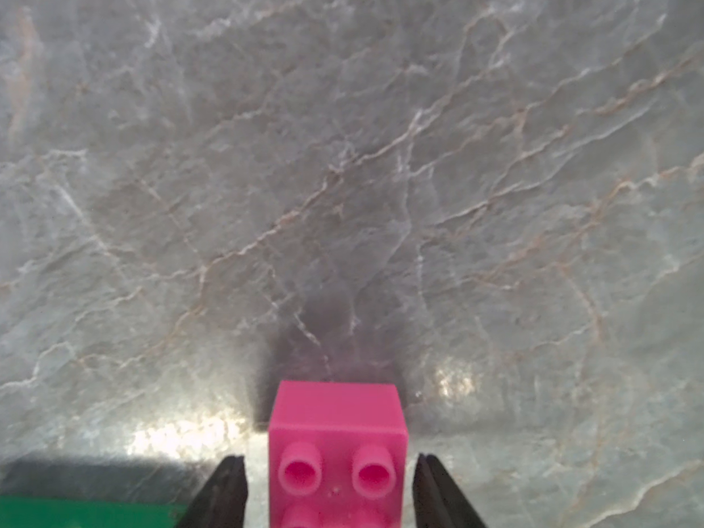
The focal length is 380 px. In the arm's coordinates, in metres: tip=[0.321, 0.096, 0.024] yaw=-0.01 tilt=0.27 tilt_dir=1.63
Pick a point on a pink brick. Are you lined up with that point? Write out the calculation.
Pink brick: at (336, 430)
Where the gripper would land: (329, 481)
Gap right in the image ≈ 0.002 m
Gap up in the image ≈ 0.017 m
Image right, in the arm's axes = (cos(yaw), sin(yaw)) = (cos(-0.01), sin(-0.01)) = (1.000, -0.010)
Image up, in the arm's axes = (-sin(yaw), cos(yaw)) = (0.010, 1.000)
Move = gap right · image right + gap up · image up = 0.002 · (1.000, -0.010) + 0.017 · (0.010, 1.000) = (0.002, 0.017) m
New position = tip + move = (0.321, 0.096) + (0.002, 0.017) = (0.323, 0.113) m
Length of the move = √(0.002² + 0.017²) = 0.017 m
Lined up (within 0.02 m)? 0.017 < 0.02, so yes
